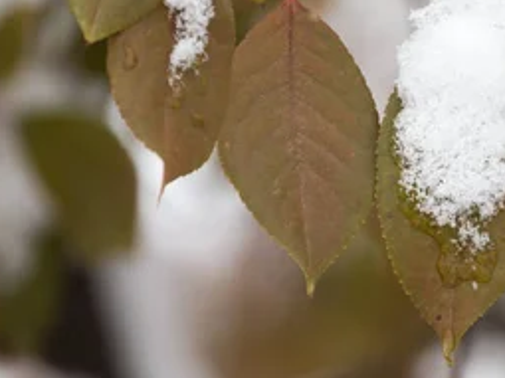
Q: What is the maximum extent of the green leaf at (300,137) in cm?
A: Roughly 4.8 centimetres.
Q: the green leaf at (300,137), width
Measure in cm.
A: I'd estimate 2.7 centimetres.
